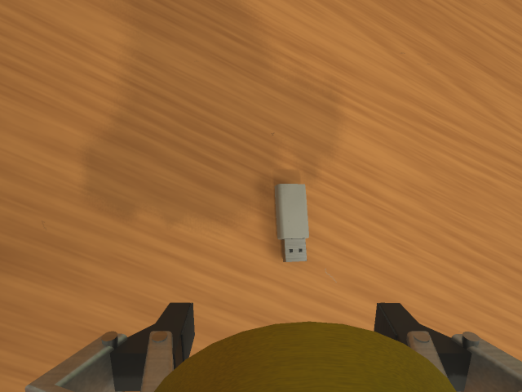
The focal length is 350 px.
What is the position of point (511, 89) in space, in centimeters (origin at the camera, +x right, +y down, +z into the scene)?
(18.7, -7.9, 25.9)

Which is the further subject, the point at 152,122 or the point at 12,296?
the point at 152,122

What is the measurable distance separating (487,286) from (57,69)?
0.275m

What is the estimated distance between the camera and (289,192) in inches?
7.29

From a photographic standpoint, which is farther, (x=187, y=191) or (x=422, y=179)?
(x=422, y=179)

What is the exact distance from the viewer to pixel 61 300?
15.4cm

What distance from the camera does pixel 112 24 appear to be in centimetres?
18.4

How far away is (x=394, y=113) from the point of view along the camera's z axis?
22.5 centimetres

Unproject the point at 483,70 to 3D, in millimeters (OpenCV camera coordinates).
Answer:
(163, -92, 254)

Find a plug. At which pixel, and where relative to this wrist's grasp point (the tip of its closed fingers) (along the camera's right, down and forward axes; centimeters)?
[292, 220], offset (0.8, -3.3, 5.3)

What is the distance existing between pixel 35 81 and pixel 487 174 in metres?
0.275

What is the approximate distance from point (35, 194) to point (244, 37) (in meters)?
0.139

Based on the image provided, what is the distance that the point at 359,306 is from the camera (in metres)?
0.193

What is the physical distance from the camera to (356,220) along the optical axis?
0.664ft

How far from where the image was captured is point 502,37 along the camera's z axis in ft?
0.875

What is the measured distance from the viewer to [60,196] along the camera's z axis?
16.2 cm

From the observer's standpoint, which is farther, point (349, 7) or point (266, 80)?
point (349, 7)

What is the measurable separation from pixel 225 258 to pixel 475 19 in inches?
10.16
